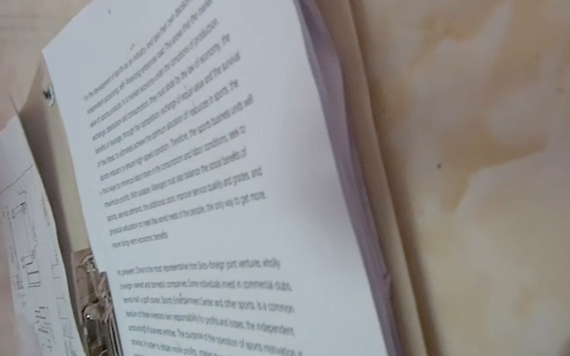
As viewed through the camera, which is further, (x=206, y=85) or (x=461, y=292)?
(x=206, y=85)

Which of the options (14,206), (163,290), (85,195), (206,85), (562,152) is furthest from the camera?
(14,206)

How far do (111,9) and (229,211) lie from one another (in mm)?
114

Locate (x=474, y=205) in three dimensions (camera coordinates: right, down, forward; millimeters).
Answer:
(42, 6, 102)

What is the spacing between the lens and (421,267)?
0.383 ft

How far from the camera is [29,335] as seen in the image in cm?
47.1

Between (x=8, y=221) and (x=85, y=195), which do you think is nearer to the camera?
(x=85, y=195)

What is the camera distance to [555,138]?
0.085 metres

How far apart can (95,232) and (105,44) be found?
0.098 metres

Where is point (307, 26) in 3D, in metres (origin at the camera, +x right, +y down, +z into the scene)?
(0.007, -0.038, 0.128)

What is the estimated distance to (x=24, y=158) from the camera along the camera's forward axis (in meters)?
0.406

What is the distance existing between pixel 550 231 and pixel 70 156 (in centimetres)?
27.8

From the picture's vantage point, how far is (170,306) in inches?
8.65

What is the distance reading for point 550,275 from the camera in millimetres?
91

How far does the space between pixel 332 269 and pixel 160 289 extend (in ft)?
0.371

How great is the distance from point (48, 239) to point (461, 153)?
1.129 feet

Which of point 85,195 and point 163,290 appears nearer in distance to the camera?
point 163,290

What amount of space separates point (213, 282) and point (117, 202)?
0.086 m

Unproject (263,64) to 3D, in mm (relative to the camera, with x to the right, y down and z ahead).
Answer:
(-6, -32, 143)

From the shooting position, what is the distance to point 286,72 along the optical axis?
0.135 metres

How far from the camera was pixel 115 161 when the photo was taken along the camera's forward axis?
0.243 metres

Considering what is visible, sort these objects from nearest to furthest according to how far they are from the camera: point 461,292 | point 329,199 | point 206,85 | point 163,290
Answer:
point 461,292 → point 329,199 → point 206,85 → point 163,290

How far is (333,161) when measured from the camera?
0.127 meters
